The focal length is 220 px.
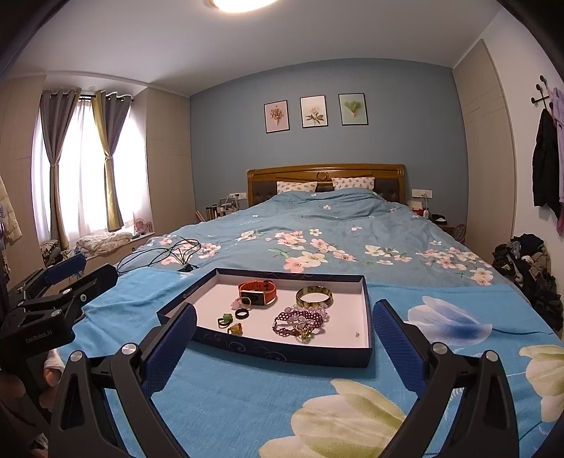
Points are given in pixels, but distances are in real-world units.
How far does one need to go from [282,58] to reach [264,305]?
2.724 meters

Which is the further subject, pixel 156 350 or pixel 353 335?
pixel 353 335

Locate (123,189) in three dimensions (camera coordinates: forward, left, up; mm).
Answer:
(2071, 1969, 669)

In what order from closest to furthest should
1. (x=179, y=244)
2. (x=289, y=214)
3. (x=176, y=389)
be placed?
(x=176, y=389)
(x=179, y=244)
(x=289, y=214)

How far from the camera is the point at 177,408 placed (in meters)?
0.154

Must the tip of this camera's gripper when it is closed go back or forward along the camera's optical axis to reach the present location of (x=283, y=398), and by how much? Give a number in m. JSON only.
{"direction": "forward", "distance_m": 0.048}

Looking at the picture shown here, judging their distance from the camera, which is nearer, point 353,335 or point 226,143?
point 353,335

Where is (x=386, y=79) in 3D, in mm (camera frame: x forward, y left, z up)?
(1716, -1173, 1871)

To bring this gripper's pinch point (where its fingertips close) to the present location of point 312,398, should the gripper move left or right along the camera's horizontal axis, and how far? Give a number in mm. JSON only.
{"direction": "right", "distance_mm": 28}

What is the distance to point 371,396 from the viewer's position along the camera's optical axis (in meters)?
0.163

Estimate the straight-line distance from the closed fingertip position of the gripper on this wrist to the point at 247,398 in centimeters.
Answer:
13.6

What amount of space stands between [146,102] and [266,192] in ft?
6.458

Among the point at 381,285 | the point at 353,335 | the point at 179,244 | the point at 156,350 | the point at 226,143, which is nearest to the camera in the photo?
the point at 156,350

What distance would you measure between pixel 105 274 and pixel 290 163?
247.2 cm

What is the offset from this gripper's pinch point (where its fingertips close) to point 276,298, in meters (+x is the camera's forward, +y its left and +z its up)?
(0.245, 0.012, -0.059)

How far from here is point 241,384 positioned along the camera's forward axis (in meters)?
0.195

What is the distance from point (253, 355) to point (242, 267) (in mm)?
432

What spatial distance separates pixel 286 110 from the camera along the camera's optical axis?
2208 mm

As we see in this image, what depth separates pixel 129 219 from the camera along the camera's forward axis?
2.239m

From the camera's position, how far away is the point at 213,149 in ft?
8.680

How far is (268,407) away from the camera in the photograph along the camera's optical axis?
0.166m

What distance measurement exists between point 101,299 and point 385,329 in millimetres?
533

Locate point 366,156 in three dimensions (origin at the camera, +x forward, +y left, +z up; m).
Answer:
(2.095, -0.899, 0.949)

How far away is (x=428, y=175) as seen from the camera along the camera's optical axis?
1.909 metres

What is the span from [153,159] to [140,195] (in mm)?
477

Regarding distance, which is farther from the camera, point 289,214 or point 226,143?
point 226,143

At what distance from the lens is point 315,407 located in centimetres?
16.2
